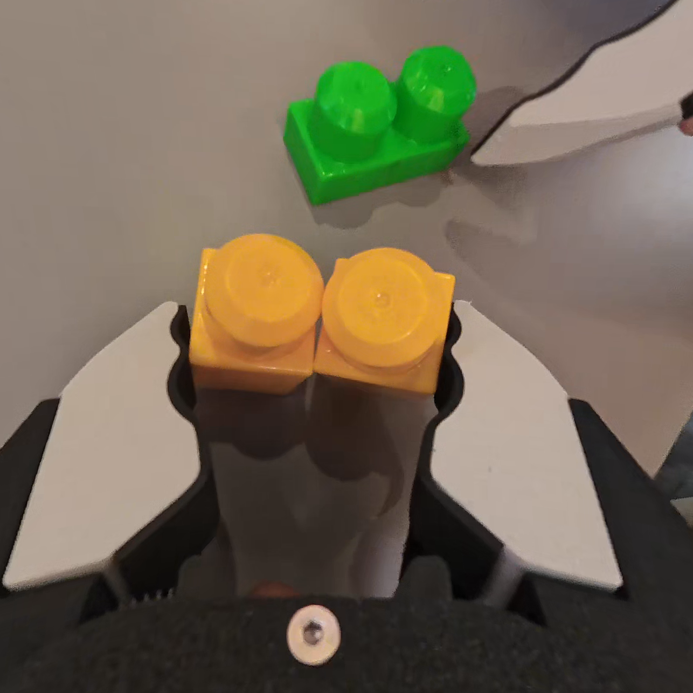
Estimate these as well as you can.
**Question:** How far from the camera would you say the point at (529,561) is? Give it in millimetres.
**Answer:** 63

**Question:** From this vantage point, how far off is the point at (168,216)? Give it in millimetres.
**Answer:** 148

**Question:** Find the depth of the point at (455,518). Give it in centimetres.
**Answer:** 6.8

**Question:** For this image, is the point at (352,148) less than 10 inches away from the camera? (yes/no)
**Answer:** Yes

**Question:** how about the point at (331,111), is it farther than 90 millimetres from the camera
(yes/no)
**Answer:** Yes

